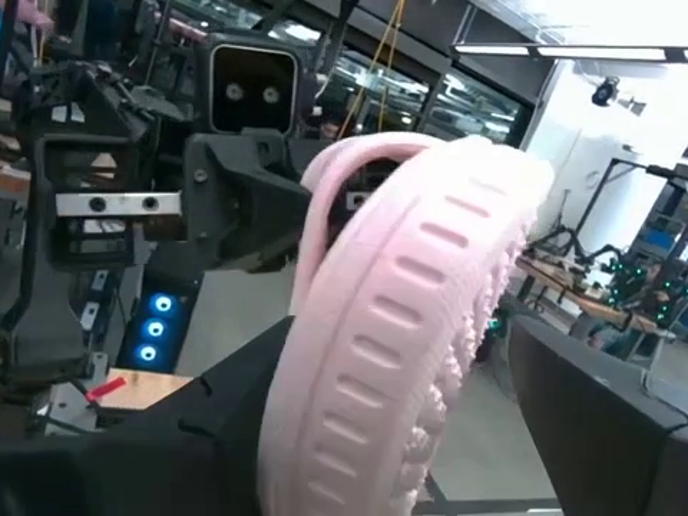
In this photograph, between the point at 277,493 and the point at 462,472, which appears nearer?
the point at 277,493

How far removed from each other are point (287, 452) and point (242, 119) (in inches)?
7.68

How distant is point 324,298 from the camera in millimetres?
69

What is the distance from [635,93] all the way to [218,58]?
5.163 meters

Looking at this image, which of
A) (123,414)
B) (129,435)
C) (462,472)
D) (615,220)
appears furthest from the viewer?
(615,220)

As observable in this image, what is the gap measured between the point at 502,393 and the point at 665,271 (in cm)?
155.7

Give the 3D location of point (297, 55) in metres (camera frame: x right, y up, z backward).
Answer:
(-0.023, 0.100, -0.230)

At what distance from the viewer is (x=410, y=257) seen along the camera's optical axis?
0.221 ft

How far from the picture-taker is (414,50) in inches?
185.93

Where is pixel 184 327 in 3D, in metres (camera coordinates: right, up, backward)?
(-0.659, -0.288, -1.979)

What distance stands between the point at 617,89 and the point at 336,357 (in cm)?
527.8

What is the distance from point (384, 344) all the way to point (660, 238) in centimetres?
495.1

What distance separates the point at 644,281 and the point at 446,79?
109.84 inches

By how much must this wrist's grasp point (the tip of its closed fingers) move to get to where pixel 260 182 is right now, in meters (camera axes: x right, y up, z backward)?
(-0.050, 0.047, -0.073)

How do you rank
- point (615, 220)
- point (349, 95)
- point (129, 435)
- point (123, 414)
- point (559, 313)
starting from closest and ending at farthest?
point (129, 435) → point (123, 414) → point (559, 313) → point (615, 220) → point (349, 95)

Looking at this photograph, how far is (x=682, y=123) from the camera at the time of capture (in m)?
4.100

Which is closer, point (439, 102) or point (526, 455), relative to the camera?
point (526, 455)

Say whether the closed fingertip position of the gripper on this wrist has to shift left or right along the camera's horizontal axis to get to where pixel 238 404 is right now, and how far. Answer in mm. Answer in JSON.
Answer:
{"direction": "left", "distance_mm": 33}

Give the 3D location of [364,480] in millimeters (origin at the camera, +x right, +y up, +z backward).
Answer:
(3, -32, -67)

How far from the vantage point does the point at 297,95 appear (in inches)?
9.34

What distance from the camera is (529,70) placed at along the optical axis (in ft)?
15.767

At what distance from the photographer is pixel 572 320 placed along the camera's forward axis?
10.584ft

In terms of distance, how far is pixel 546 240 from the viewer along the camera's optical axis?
381.0 cm

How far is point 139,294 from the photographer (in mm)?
1865

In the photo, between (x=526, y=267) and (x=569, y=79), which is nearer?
(x=526, y=267)

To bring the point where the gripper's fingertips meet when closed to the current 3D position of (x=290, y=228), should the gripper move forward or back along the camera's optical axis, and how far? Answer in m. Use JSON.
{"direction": "forward", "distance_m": 0.063}

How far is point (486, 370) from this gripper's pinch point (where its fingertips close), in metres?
3.718
